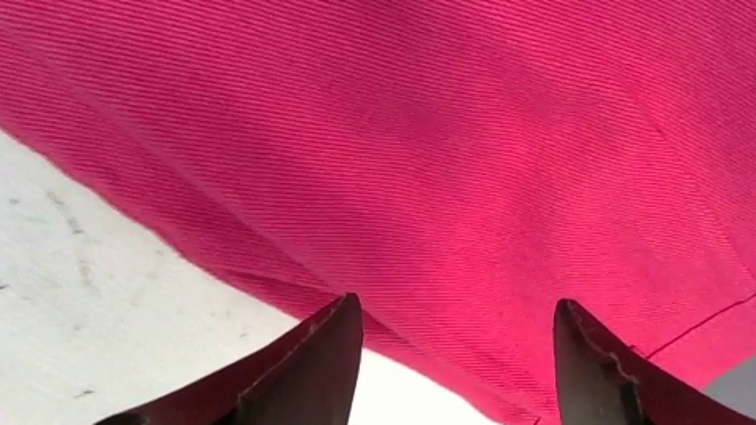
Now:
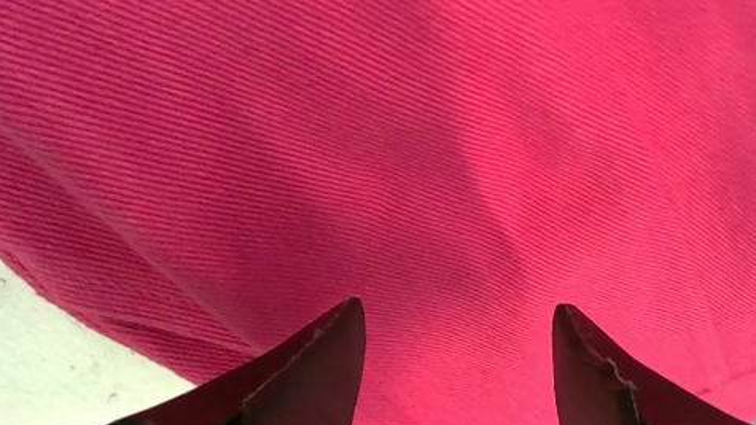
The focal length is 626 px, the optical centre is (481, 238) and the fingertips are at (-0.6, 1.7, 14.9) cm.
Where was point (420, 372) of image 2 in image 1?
[471, 300]
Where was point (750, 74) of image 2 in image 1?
[709, 12]
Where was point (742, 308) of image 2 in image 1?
[752, 221]
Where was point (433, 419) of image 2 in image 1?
[489, 340]
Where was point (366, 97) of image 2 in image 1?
[379, 79]
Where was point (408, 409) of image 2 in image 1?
[466, 332]
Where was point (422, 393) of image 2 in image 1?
[476, 318]
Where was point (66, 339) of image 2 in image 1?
[205, 291]
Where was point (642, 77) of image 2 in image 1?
[611, 31]
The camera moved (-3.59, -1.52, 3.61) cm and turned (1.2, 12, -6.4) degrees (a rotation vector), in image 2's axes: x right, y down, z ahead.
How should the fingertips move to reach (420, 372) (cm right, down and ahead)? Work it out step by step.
In image 1: (471, 300)
Lens distortion: small
Corrected for the turn = (471, 300) rotated by (-1.2, -12, 6.4) degrees = (330, 306)
Disparity in x = 330 - 420 = -90 px
Pixels from centre = 330 - 481 = -151 px
Depth = (focal length * move right - pixels from centre * move ahead) / disparity = (626 * (-3.59) - (-151) * 3.61) / (-90) = (-2247.34 - (-545.11)) / (-90) = -1702.23 / (-90) = 18.9 cm
Right of the camera = (x - centre x) * depth / focal length = (420 - 481) * 18.9 / 626 = -1.8 cm
Down from the camera = (y - centre y) * depth / focal length = (372 - 238) * 18.9 / 626 = 4.0 cm
From the fingertips = (right, down, depth) - fingertips = (-1.8, 4.0, 18.9) - (-0.6, 1.7, 14.9) = (-1.2, 2.3, 4.0) cm
Would the fingertips close on that exact spot? no
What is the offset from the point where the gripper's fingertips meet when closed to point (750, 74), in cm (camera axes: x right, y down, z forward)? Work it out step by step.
In image 1: (709, 12)
Lens distortion: small
Corrected for the turn = (709, 12) rotated by (-1.2, -12, 6.4) degrees = (589, 57)
Disparity in x = 589 - 750 = -161 px
Pixels from centre = 589 - 481 = 108 px
Depth = (focal length * move right - pixels from centre * move ahead) / disparity = (626 * (-3.59) - 108 * 3.61) / (-161) = (-2247.34 - 389.88) / (-161) = -2637.22 / (-161) = 16.4 cm
Right of the camera = (x - centre x) * depth / focal length = (750 - 481) * 16.4 / 626 = 7.0 cm
Down from the camera = (y - centre y) * depth / focal length = (74 - 238) * 16.4 / 626 = -4.3 cm
From the fingertips = (right, down, depth) - fingertips = (7.0, -4.3, 16.4) - (-0.6, 1.7, 14.9) = (7.6, -6.0, 1.5) cm
Would the fingertips close on that exact spot? no
